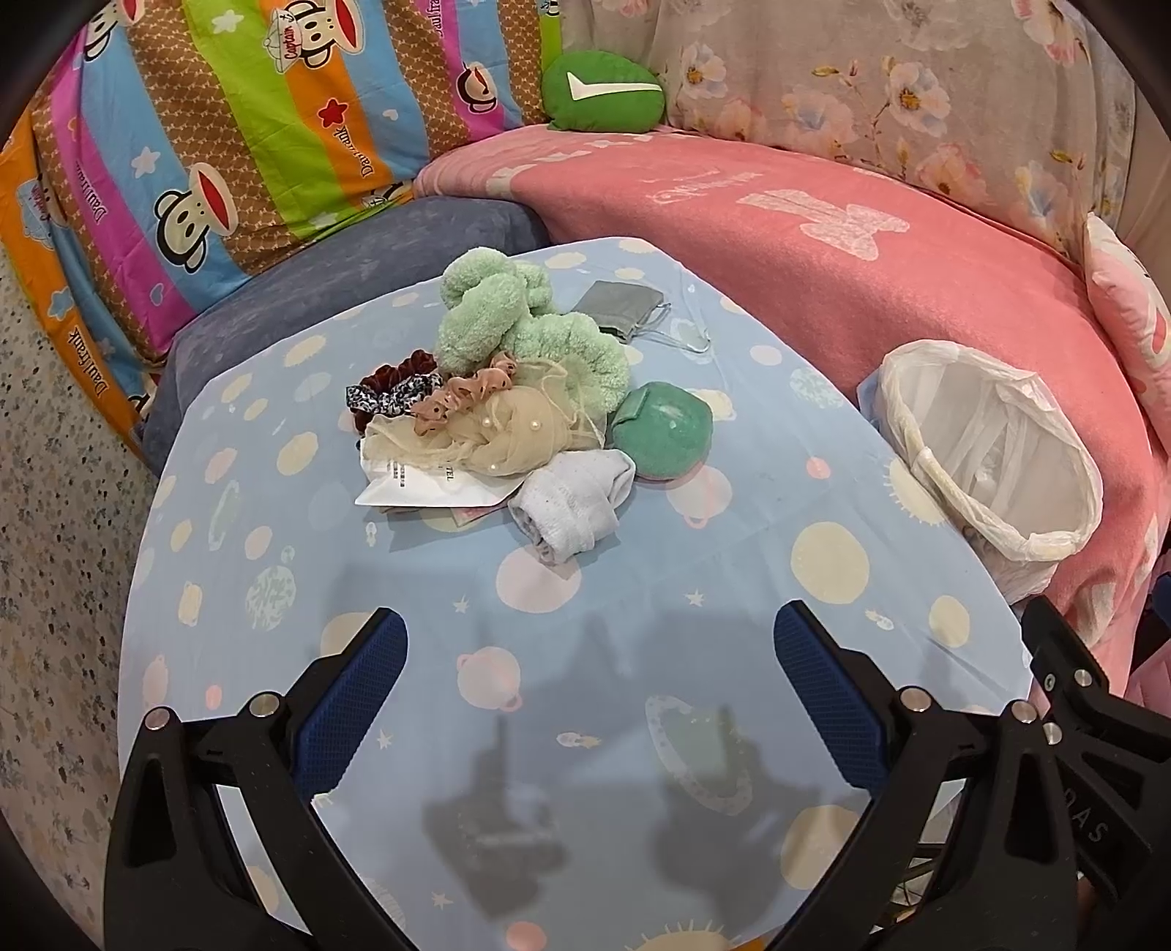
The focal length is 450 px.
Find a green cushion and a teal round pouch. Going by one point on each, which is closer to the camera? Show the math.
Green cushion: pixel (579, 97), depth ~ 93.9 cm
Teal round pouch: pixel (660, 424), depth ~ 27.1 cm
Compare the depths: 27.1 < 93.9
Closer to the camera: teal round pouch
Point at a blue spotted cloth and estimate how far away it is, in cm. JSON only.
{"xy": [591, 761], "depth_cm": 18.4}
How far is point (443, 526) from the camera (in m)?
0.28
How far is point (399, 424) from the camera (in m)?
0.25
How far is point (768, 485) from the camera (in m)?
0.28
